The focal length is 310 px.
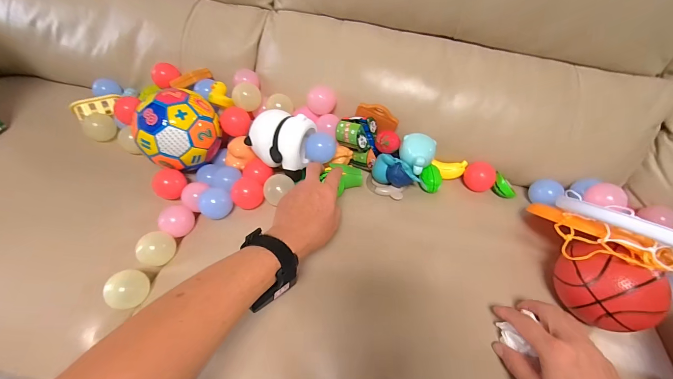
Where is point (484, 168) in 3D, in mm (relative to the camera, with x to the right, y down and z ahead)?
(273, -39, 564)

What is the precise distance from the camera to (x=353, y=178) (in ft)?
1.76

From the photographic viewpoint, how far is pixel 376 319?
41.2 centimetres

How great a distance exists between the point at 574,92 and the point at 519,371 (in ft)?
1.53

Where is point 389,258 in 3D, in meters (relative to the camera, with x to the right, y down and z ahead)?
(0.079, 0.103, 0.456)

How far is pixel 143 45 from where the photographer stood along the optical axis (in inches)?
26.15

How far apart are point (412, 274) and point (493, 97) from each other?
1.123ft

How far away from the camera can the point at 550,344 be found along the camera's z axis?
1.025 ft

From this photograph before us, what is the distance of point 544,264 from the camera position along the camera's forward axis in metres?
0.47

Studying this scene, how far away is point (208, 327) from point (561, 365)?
13.23 inches

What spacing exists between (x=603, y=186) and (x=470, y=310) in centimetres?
31.9

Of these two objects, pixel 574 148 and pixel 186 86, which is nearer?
pixel 574 148

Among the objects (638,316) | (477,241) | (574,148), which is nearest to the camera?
(638,316)

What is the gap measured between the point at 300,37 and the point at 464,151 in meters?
0.38

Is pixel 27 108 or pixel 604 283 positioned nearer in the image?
pixel 604 283

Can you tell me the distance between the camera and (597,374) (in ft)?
0.97

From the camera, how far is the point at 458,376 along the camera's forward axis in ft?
1.23

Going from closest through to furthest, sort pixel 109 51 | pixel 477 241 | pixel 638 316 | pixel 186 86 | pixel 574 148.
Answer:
pixel 638 316
pixel 477 241
pixel 574 148
pixel 186 86
pixel 109 51

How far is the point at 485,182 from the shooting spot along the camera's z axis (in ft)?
1.81

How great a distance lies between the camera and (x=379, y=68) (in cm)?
56.6

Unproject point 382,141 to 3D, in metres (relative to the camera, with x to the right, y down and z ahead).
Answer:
(0.079, -0.083, 0.522)

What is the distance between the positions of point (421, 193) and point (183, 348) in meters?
0.43

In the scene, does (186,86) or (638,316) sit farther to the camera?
(186,86)
